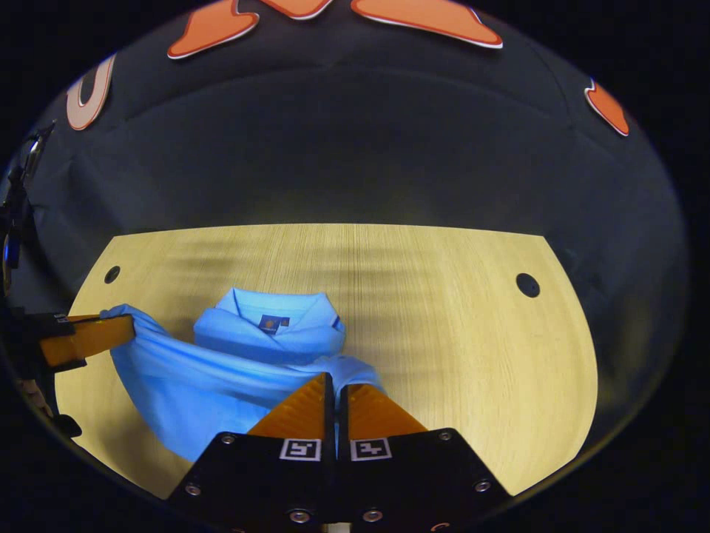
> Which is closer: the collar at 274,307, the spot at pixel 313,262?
I'd say the collar at 274,307.
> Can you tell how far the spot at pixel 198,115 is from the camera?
Around 20 cm.
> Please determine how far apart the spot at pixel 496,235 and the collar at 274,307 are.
approx 44 cm
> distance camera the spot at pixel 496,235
I'd estimate 42 cm.
